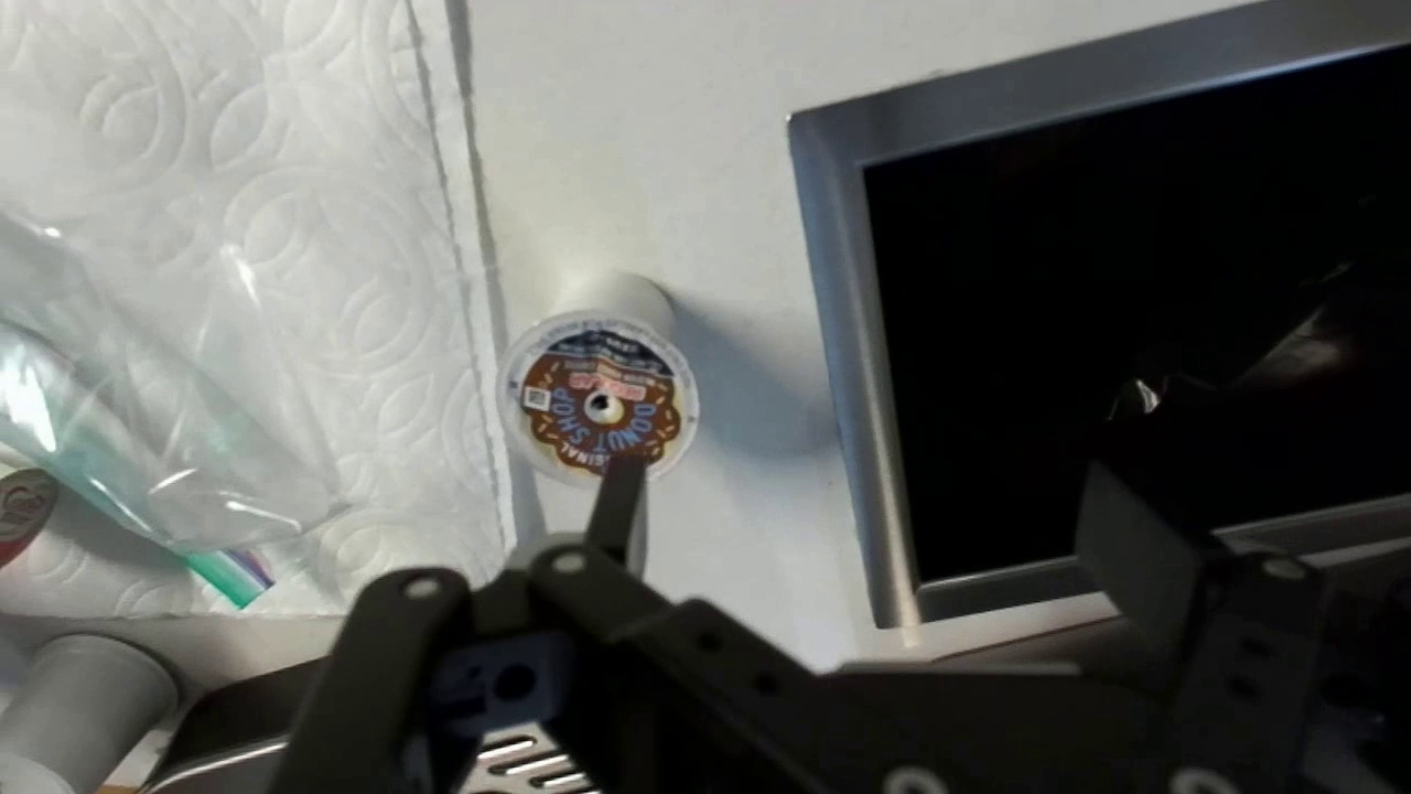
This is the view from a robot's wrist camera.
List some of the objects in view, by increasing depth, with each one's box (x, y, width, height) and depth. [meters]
white paper towel: [0, 0, 513, 618]; 0.205 m
black tray with silver frame: [789, 0, 622, 627]; 0.209 m
clear plastic zip bag: [0, 214, 342, 380]; 0.248 m
metal drip tray: [142, 662, 454, 132]; 0.273 m

